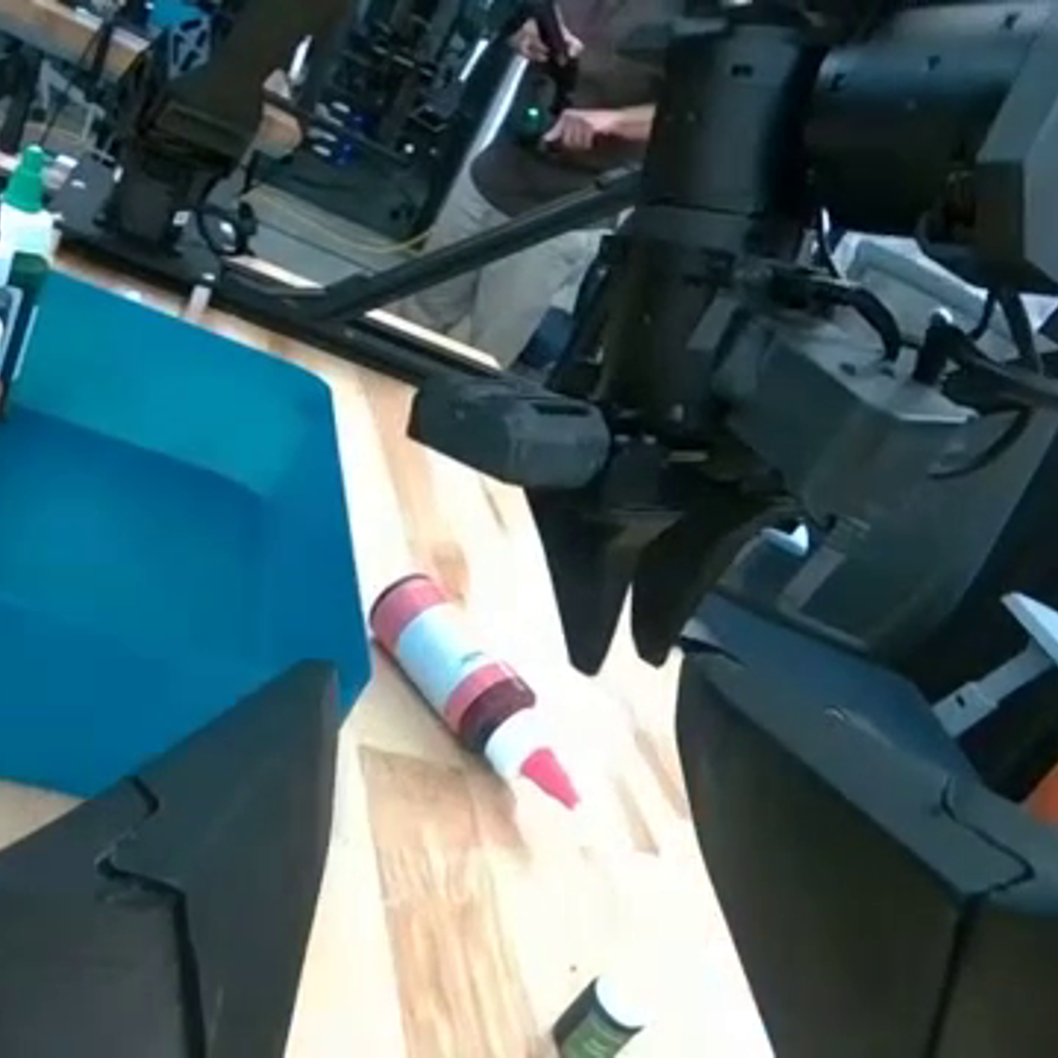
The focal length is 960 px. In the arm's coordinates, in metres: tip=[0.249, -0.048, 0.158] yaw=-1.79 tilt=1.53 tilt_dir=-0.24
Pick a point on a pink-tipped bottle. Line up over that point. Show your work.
Pink-tipped bottle: pixel (468, 683)
Where the gripper would land: below the image
Error right in the image ≈ 0.065 m
Error up in the image ≈ 0.238 m
Image right, in the arm's axes = (cos(yaw), sin(yaw)) = (cos(-1.79), sin(-1.79)) = (-0.217, -0.976)
Image up, in the arm's axes = (-sin(yaw), cos(yaw)) = (0.976, -0.217)
Move = error right × image right + error up × image up = 0.065 × (-0.217, -0.976) + 0.238 × (0.976, -0.217) = (0.218, -0.115) m
New position = tip + move = (0.249, -0.048) + (0.218, -0.115) = (0.467, -0.163) m
Length of the move = √(0.218² + (-0.115)²) = 0.246 m
Lined up to begin with (within 0.02 m)? 0.246 ≥ 0.02, so no
